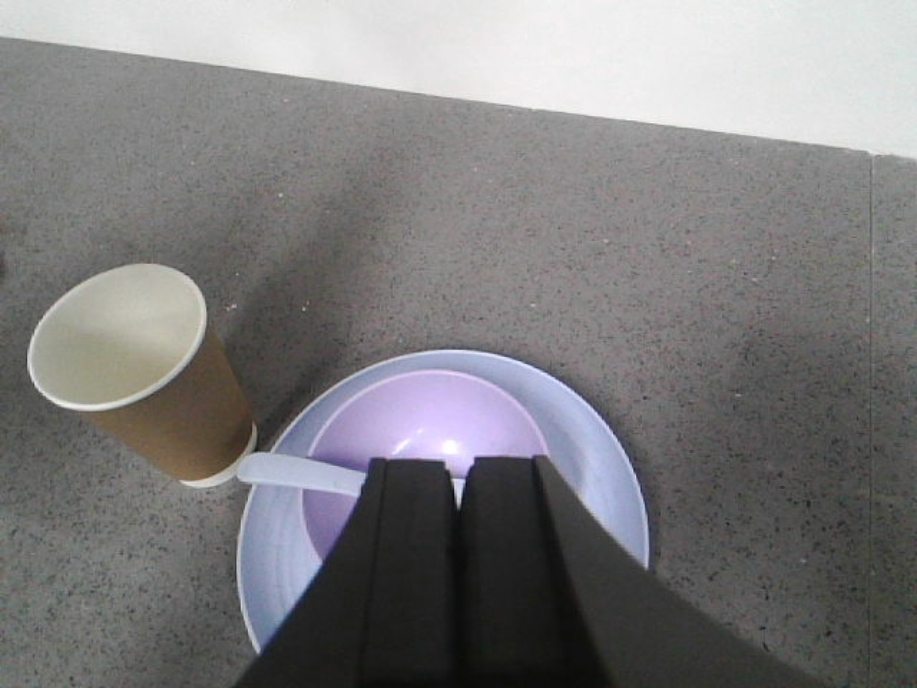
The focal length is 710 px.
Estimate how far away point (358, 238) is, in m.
0.559
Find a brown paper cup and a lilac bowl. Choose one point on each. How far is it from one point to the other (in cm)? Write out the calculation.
Brown paper cup: at (125, 351), depth ≈ 40.1 cm
Lilac bowl: at (450, 416), depth ≈ 41.6 cm
Difference in the image plane ≈ 18.6 cm
Depth difference = 41.6 - 40.1 = 1.5 cm
Straight-line distance = √(difference in the image plane² + depth difference²) = √(18.6² + 1.5²) = 18.7 cm
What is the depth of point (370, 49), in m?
0.645
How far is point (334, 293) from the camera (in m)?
0.527
